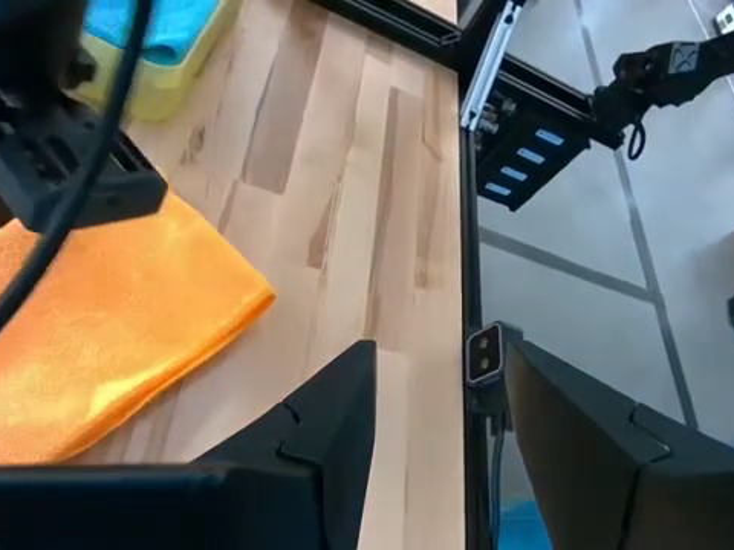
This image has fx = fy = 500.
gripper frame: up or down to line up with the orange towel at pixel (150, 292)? The gripper should go down.
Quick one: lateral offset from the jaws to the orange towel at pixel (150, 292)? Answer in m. My estimate is 0.187 meters left.
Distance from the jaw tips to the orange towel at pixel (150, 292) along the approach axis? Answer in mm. It's 222 millimeters.
